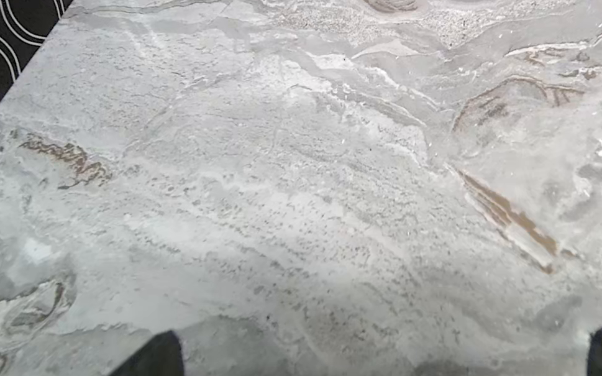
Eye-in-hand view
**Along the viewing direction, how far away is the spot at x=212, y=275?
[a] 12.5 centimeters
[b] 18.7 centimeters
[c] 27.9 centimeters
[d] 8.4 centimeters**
b

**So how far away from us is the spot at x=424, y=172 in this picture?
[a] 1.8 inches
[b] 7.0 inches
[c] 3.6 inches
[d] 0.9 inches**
b

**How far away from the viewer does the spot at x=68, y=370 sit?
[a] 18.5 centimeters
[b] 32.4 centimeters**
a

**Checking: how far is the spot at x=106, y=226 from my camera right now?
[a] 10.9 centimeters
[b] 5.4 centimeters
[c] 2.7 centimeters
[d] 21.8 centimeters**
d

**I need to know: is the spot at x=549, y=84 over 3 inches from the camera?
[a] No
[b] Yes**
b

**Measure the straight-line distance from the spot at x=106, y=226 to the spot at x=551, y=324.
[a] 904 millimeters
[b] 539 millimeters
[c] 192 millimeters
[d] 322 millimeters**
c

